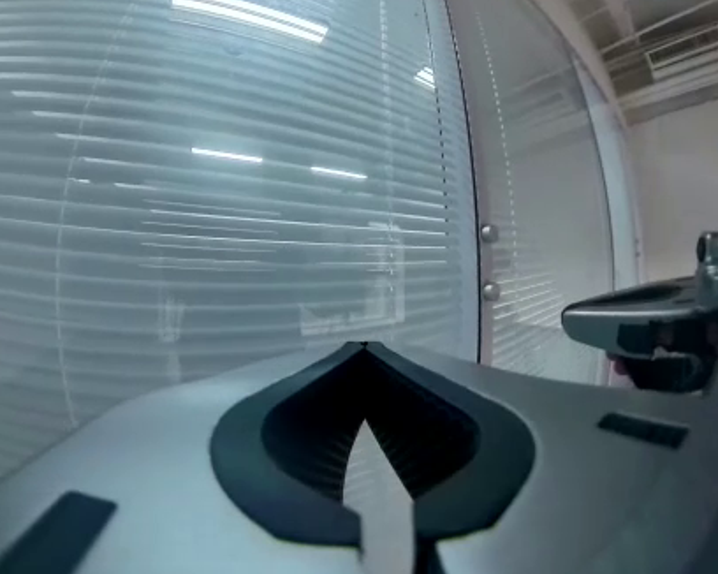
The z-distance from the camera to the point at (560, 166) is 621 millimetres.
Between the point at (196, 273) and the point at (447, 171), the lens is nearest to the point at (196, 273).
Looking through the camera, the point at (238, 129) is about 231 millimetres away.
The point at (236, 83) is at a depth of 220 millimetres.
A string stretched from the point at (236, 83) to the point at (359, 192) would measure 195 millimetres.
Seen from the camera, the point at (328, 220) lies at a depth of 292 millimetres.
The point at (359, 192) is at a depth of 308 millimetres.
